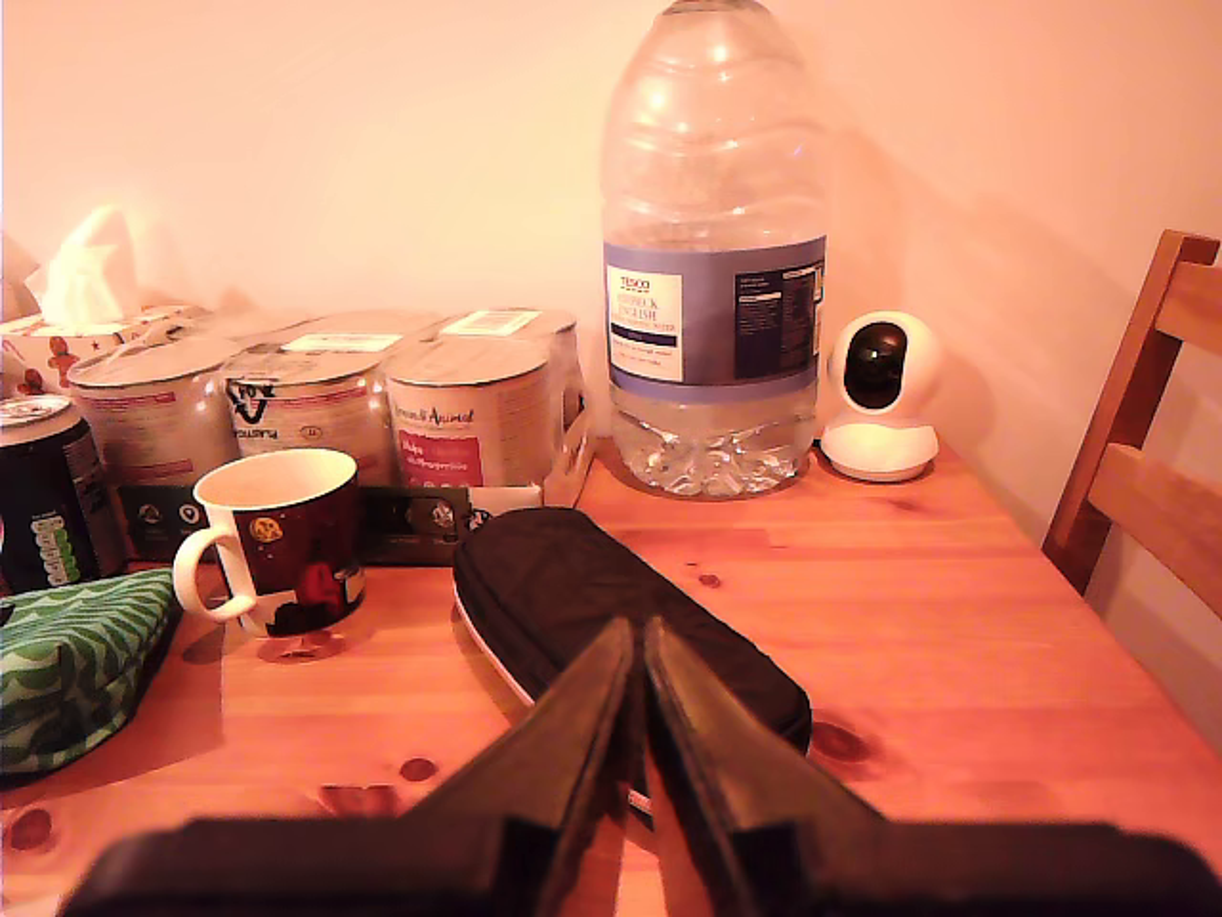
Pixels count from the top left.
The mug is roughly 87 mm across.
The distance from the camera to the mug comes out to 446 mm.
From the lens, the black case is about 447 mm away.
